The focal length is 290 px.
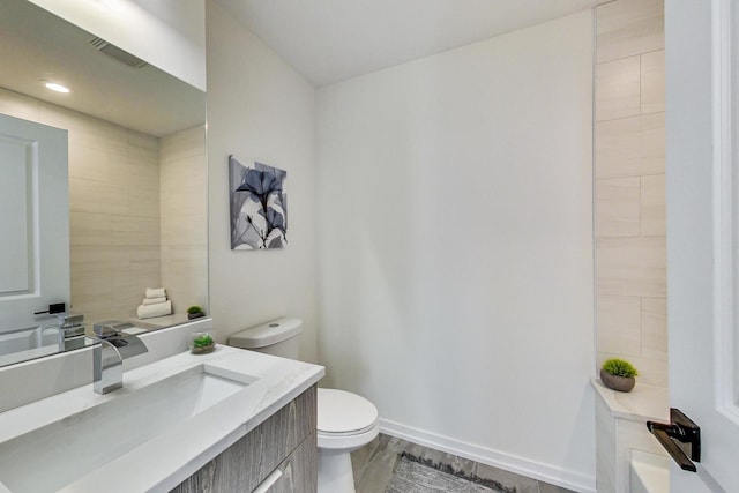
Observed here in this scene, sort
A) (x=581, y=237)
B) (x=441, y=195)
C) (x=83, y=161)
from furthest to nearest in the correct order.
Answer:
(x=441, y=195) > (x=581, y=237) > (x=83, y=161)

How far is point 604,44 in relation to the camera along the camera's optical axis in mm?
1443

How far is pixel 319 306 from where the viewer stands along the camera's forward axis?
7.21 ft

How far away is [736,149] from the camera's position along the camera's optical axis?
411mm

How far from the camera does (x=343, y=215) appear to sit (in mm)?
2092

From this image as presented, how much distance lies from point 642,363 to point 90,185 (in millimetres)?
2390

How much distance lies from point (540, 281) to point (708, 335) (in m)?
1.19

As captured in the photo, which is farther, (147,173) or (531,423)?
(531,423)

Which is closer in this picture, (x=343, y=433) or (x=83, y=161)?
(x=83, y=161)

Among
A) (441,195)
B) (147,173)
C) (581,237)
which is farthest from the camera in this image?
(441,195)

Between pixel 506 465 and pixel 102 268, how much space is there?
2145mm

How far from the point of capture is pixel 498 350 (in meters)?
1.67

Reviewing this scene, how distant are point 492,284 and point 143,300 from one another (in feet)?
5.50

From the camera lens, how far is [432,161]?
71.3 inches

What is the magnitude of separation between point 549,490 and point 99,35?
107 inches

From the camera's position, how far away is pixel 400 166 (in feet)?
6.23

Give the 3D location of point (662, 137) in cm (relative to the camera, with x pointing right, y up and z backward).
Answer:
(137, 51, -135)

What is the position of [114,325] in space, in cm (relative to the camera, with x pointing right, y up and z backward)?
(-87, -27, -99)

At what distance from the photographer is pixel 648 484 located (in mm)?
1073

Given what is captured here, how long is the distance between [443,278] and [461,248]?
214 mm

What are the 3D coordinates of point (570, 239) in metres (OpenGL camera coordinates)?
(1.06, 0.04, -1.52)

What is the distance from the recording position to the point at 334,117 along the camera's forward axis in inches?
83.5
